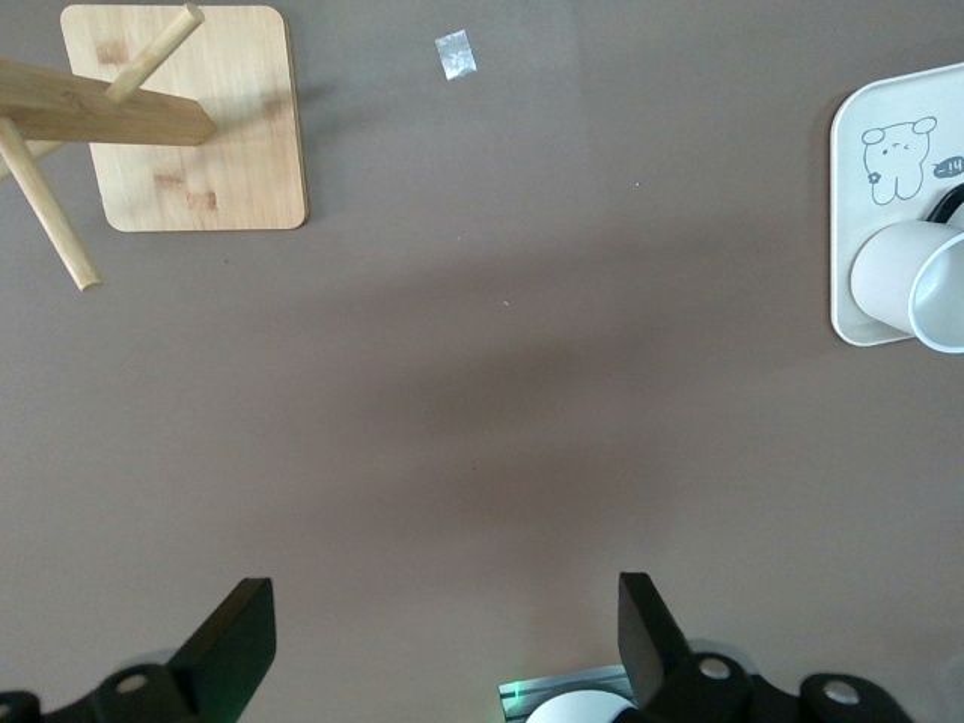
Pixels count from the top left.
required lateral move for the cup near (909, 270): Right.
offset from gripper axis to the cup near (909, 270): Right 12.9 in and up 4.4 in.
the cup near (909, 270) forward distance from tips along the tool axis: 11.1 in.
